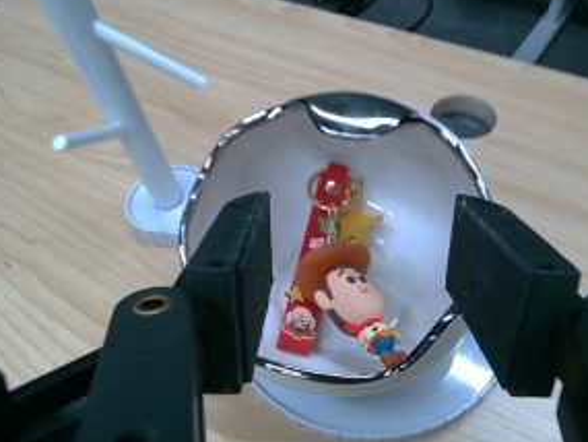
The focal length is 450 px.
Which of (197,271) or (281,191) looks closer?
(197,271)

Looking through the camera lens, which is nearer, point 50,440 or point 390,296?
point 50,440

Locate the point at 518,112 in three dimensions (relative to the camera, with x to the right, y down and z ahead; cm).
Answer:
(17.2, -8.3, 32.9)

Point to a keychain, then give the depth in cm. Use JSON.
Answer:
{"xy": [343, 281], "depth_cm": 20.6}

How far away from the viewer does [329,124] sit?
18.1 cm

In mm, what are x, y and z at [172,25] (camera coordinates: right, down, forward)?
(-123, -198, 460)

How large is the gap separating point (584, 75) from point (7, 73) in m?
1.42

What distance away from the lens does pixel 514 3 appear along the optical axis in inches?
59.09

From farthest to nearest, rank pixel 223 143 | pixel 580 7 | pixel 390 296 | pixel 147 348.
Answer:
pixel 580 7
pixel 390 296
pixel 223 143
pixel 147 348

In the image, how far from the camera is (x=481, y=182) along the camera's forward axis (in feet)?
0.55

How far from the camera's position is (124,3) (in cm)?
49.8

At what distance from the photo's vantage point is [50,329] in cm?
27.7

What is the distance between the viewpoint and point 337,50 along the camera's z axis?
40.2 centimetres

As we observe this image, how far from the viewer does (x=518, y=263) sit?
7.5 centimetres

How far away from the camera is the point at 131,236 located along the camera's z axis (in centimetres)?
31.0

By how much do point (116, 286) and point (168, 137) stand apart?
132mm

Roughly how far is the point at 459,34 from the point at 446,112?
4.189ft

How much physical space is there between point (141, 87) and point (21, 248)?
0.17 meters
